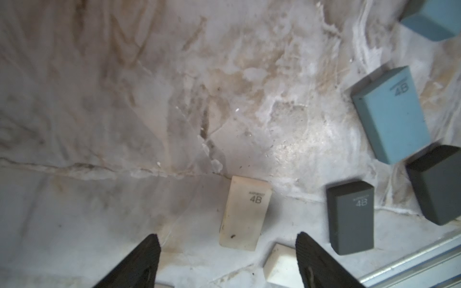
### How far would the fingers have to move in a straight line to touch the blue eraser near (391,114) in cm? Round it.
Approximately 11 centimeters

### how much further forward from the jaw tips to the dark grey eraser near (350,219)
Report lengths in cm. Round it.
Approximately 1 centimeter

### Which side would I find the small white rectangular eraser near (246,212) on relative to my fingers, left or right?
Right

### Across and up/down, how far is the dark grey eraser near (350,219) from where the TCP is pointing in cm? Round it.
8 centimeters to the right and 1 centimeter up

